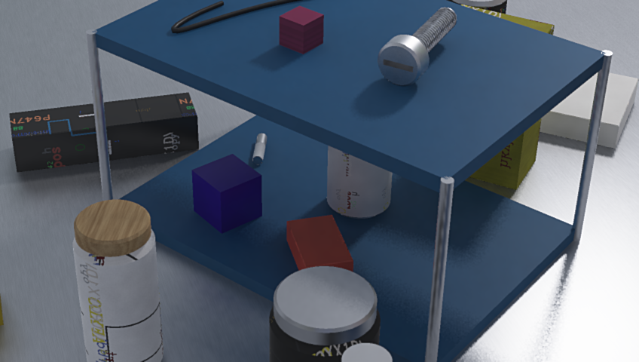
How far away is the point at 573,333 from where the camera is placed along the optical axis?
1.01m

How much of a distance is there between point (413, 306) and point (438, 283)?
0.409ft

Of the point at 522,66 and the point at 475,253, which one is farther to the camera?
the point at 475,253

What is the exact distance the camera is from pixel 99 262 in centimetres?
88.2

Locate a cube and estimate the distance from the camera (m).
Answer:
(227, 193), 1.077 m

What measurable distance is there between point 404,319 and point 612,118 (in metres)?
0.39

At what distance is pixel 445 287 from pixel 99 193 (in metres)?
0.36

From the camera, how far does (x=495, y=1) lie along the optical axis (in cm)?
126.9

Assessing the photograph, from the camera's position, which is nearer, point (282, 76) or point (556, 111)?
point (282, 76)

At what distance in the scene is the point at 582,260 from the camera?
109.4cm

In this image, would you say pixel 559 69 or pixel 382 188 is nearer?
pixel 559 69

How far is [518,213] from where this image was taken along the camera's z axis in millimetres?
1131

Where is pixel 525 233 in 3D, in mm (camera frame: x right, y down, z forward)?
(191, 48, 1105)

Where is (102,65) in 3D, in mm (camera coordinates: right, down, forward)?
(-252, -133, 1387)

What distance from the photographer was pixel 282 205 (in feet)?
3.73

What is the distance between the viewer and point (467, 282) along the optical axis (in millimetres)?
1043

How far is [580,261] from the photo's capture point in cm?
109.3

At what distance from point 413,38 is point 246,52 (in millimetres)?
147
